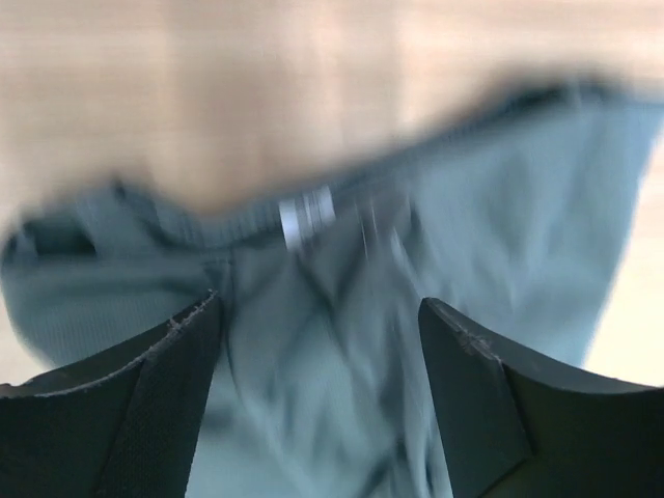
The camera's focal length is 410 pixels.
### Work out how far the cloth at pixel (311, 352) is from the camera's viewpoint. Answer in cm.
Approx. 16.5cm

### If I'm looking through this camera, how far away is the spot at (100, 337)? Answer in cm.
Approx. 14.6cm

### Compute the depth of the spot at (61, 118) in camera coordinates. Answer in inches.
Approx. 5.0in

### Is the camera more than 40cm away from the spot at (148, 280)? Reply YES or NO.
NO

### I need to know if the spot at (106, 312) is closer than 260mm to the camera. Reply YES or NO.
YES

